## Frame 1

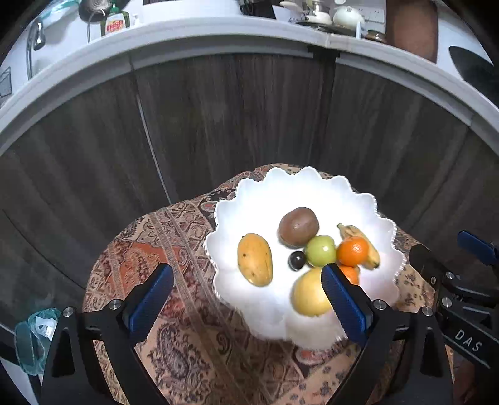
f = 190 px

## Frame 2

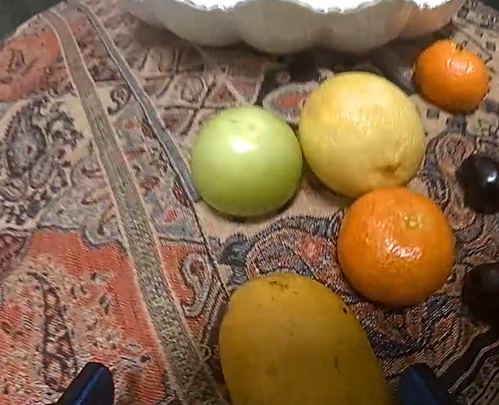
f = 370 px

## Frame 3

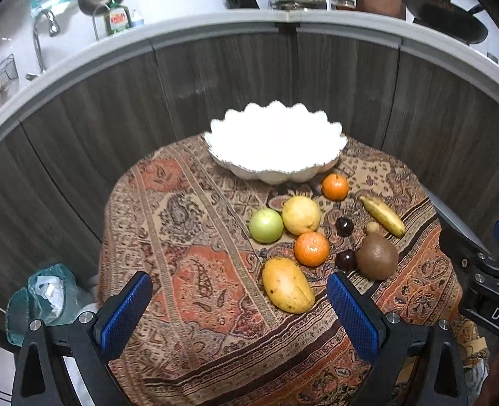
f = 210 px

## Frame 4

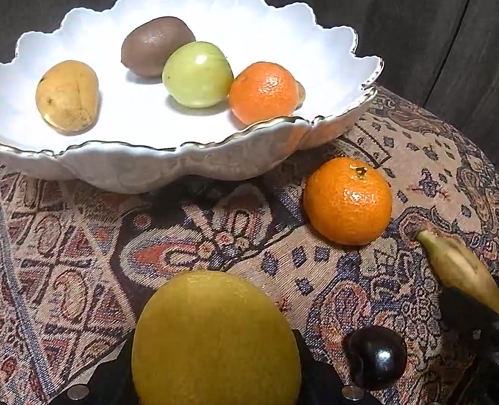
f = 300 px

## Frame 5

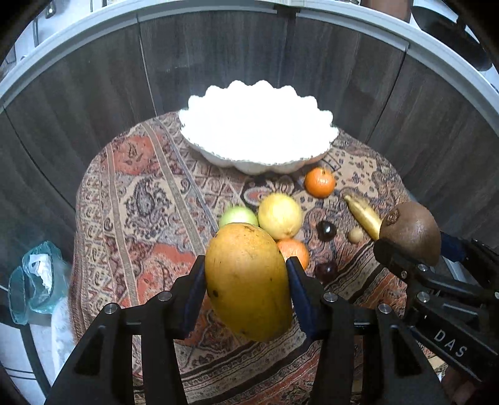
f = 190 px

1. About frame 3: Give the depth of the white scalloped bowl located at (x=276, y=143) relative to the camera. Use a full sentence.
The white scalloped bowl located at (x=276, y=143) lies at roughly 474mm from the camera.
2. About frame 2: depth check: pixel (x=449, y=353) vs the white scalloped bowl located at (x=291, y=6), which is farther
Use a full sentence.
Out of pixel (x=449, y=353) and the white scalloped bowl located at (x=291, y=6), the one further from the camera is the white scalloped bowl located at (x=291, y=6).
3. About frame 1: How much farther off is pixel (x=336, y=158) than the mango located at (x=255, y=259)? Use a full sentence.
Behind the mango located at (x=255, y=259), at a greater camera distance, sits pixel (x=336, y=158), by 249mm.
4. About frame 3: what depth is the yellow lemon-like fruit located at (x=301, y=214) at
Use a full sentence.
In camera coordinates, the yellow lemon-like fruit located at (x=301, y=214) has a depth of 275mm.
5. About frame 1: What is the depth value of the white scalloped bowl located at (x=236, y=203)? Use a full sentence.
The estimated depth of the white scalloped bowl located at (x=236, y=203) from the camera is 292mm.
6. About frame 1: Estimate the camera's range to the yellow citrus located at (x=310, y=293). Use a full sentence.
The yellow citrus located at (x=310, y=293) is at a depth of 197mm.
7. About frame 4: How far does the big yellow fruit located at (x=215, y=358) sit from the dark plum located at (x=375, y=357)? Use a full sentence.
The Euclidean distance from the dark plum located at (x=375, y=357) to the big yellow fruit located at (x=215, y=358) measures 72mm.
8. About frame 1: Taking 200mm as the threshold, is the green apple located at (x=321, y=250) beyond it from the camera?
Yes
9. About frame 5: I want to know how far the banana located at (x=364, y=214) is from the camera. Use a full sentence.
The z-distance from the camera to the banana located at (x=364, y=214) is 252mm.
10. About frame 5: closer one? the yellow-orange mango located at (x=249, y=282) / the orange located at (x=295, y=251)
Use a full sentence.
Between the yellow-orange mango located at (x=249, y=282) and the orange located at (x=295, y=251), the one that comes first in depth is the yellow-orange mango.
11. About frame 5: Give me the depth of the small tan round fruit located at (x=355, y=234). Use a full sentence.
The distance from the camera to the small tan round fruit located at (x=355, y=234) comes out to 237mm.
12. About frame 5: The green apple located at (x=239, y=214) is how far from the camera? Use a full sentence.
The distance between the lens and the green apple located at (x=239, y=214) is 221mm.
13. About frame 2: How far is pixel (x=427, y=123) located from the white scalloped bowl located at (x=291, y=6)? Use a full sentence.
Measured point to point, pixel (x=427, y=123) and the white scalloped bowl located at (x=291, y=6) are 101mm apart.
